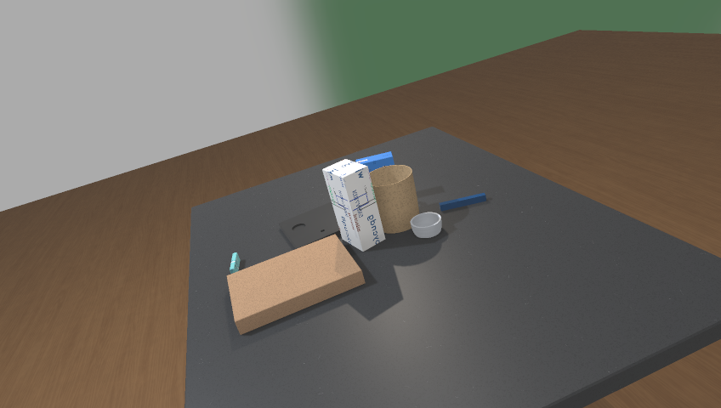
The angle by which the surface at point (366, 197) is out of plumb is 0°.
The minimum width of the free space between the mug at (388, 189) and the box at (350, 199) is 0.4 inches.
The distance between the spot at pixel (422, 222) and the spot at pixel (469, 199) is 4.4 inches.
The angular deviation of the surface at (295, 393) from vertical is 90°.
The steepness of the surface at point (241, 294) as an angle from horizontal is 0°.
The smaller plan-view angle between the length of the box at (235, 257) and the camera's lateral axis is 81°.
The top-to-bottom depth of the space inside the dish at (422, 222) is 0.8 inches.
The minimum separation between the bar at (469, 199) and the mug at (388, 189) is 1.7 inches.
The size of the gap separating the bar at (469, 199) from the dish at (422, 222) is 1.8 inches.
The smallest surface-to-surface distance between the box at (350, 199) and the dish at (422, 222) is 2.1 inches.
